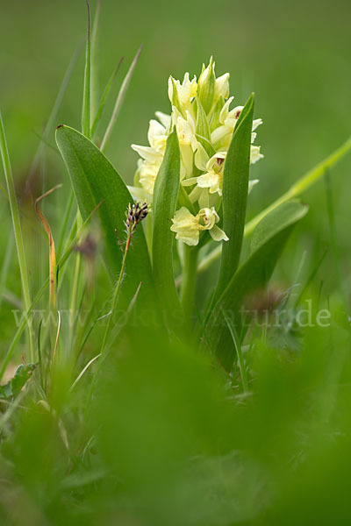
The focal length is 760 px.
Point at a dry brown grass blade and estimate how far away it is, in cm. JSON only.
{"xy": [50, 247], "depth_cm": 24.8}
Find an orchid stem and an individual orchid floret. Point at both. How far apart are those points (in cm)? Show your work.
Orchid stem: at (189, 280), depth: about 27.5 cm
Individual orchid floret: at (196, 225), depth: about 24.7 cm
Gap across the image: about 1.8 cm
Depth gap = 27.5 - 24.7 = 2.8 cm
Straight-line distance = sqrt(gap across the image^2 + depth gap^2) = sqrt(1.8^2 + 2.8^2) = 3.3 cm
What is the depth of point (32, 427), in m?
0.181
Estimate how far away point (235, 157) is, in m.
0.237
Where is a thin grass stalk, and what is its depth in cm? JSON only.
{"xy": [120, 100], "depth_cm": 28.0}
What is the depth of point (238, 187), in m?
0.243
